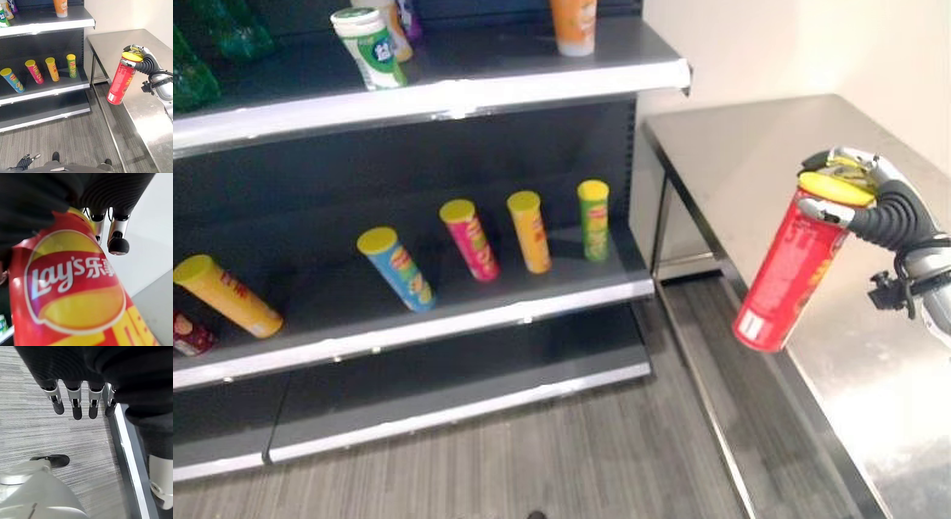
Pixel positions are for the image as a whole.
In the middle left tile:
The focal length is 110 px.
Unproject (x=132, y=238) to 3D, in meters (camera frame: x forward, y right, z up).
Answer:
(0.546, 0.220, 0.098)

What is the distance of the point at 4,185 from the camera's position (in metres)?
0.04

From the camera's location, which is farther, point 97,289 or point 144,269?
point 144,269

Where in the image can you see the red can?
(73, 295)

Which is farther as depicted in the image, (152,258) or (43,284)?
(152,258)

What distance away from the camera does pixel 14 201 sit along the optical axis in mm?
47

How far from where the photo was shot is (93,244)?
3.05 inches

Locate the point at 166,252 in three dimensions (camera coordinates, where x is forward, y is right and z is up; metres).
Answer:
(0.584, 0.407, 0.037)

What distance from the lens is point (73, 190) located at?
0.187ft

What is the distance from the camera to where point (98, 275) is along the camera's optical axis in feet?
0.21

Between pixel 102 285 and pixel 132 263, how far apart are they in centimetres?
57.5

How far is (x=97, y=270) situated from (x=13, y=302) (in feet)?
0.17

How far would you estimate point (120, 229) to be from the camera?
0.404 feet

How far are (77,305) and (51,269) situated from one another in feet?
0.08

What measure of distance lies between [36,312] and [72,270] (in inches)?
1.09

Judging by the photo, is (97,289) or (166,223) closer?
(97,289)

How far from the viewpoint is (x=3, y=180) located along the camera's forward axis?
41 mm

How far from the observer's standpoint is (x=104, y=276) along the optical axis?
0.212 feet
